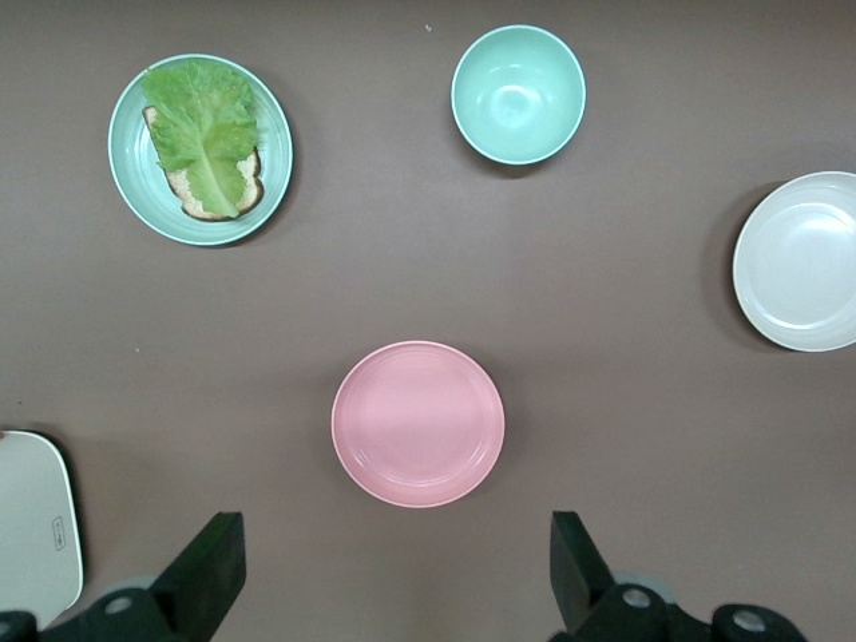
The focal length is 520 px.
[request] Check whether the end effector's approach axis comes within 4 centimetres of the pink plate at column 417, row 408.
[reply] No.
[request] If we only count the gripper's forward direction, how far is the pink plate from the fingertips?
[reply] Approx. 44 centimetres.
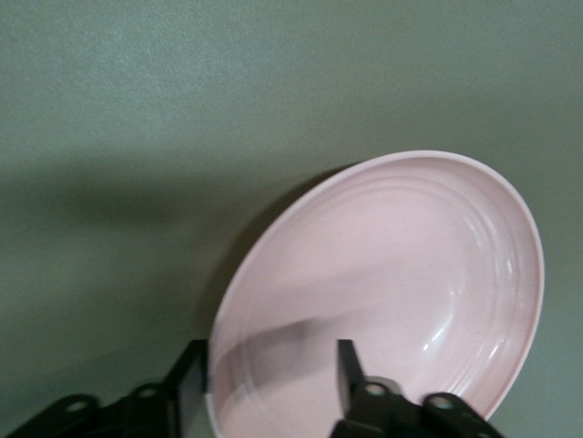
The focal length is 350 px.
[request] If we only count the gripper's forward direction, how far is the pink plate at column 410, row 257 from the fingertips?
[reply] Approx. 2 centimetres.
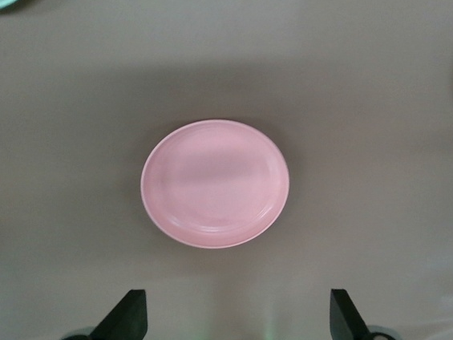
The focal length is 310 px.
[request] If we only count the gripper's forward direction, how far is the pink plate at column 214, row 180 from the fingertips?
[reply] Approx. 28 centimetres.
